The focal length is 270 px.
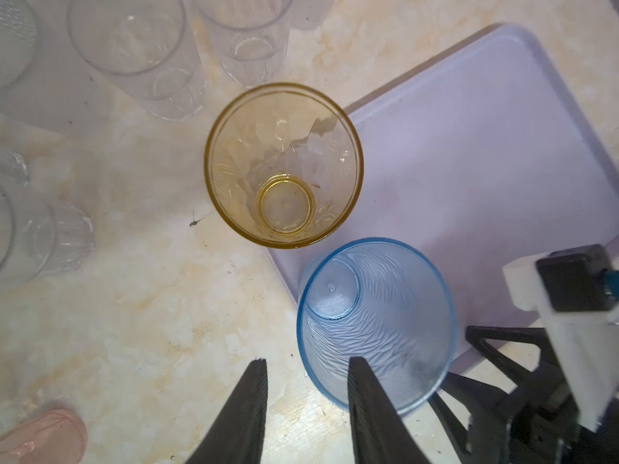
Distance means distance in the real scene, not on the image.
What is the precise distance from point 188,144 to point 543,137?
0.397m

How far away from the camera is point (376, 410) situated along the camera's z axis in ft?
0.231

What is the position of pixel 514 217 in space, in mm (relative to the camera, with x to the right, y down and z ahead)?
(227, -15, 300)

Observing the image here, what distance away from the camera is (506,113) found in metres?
0.307

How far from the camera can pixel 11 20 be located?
0.175 meters

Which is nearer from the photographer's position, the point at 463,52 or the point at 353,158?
the point at 353,158

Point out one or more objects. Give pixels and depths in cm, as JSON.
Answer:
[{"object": "lavender tray", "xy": [477, 162], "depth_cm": 30.0}]

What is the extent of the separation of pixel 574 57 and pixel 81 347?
621 millimetres

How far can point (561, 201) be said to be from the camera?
30.6 centimetres

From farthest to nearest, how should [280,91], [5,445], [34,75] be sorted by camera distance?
[5,445], [34,75], [280,91]

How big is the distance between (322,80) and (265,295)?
225 mm

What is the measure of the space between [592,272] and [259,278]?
241 mm

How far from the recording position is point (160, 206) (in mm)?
268

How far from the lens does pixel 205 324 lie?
26.5 cm

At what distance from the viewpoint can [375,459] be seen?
0.211 feet

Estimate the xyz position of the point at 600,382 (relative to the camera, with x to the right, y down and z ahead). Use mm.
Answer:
(170, 82, 162)

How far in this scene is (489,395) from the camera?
17.9 cm
